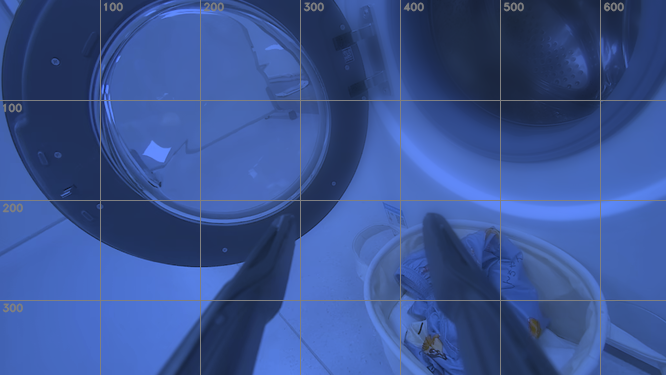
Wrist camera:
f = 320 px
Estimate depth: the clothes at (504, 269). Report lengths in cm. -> 45
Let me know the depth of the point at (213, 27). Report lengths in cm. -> 42
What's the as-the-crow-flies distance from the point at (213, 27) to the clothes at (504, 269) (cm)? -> 52
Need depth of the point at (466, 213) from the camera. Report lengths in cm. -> 55
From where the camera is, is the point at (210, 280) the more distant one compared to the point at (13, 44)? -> yes
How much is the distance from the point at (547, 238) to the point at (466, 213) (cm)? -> 14
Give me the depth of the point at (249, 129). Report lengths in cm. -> 49
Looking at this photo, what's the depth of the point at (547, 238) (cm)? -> 44
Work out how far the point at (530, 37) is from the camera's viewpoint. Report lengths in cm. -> 53
